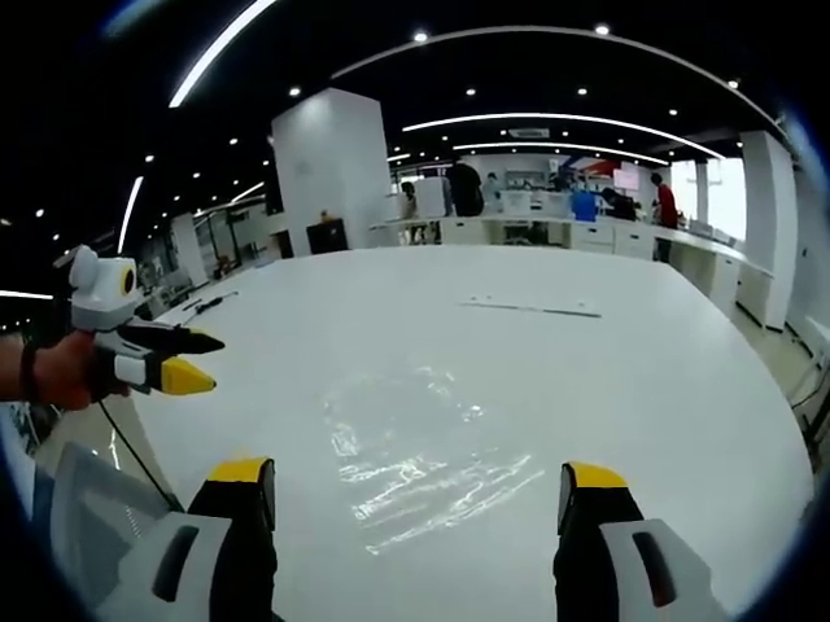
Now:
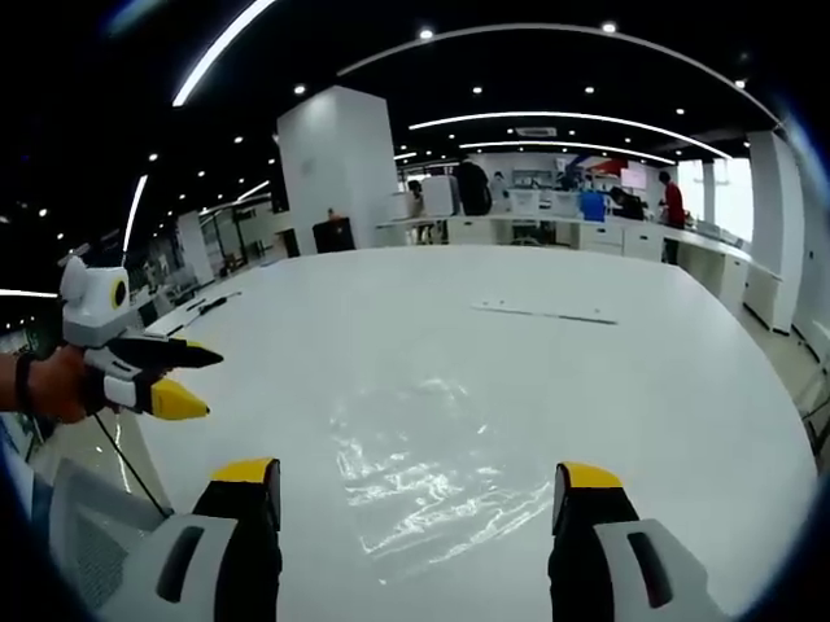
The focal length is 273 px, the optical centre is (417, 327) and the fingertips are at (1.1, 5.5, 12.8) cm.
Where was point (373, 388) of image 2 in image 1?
[366, 377]
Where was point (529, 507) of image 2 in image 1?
[508, 480]
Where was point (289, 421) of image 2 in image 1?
[285, 409]
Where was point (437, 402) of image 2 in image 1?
[427, 388]
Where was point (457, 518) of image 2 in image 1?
[443, 491]
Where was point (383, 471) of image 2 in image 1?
[375, 449]
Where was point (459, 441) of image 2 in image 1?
[448, 424]
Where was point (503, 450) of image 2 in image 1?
[492, 434]
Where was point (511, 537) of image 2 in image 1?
[493, 508]
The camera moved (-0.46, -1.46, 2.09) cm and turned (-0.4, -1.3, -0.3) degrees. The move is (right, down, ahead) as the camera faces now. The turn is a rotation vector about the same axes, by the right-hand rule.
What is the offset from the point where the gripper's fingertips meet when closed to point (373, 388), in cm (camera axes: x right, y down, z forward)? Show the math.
Match in image 1: (366, 377)
Lens distortion: too large to triangulate
Depth ≈ 35.2 cm
Right of the camera ≈ -5.8 cm
Down from the camera ≈ 8.1 cm
From the fingertips = (right, down, depth) - fingertips = (-5.8, 8.1, 35.2) - (1.1, 5.5, 12.8) = (-6.9, 2.6, 22.4) cm
Would closing now pinch that exact spot? no
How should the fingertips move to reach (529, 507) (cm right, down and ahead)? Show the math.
Match in image 1: (508, 480)
Lens distortion: too large to triangulate
Depth ≈ 17.8 cm
Right of the camera ≈ 9.4 cm
Down from the camera ≈ 15.1 cm
From the fingertips = (right, down, depth) - fingertips = (9.4, 15.1, 17.8) - (1.1, 5.5, 12.8) = (8.3, 9.6, 5.0) cm
Would closing now pinch that exact spot? no
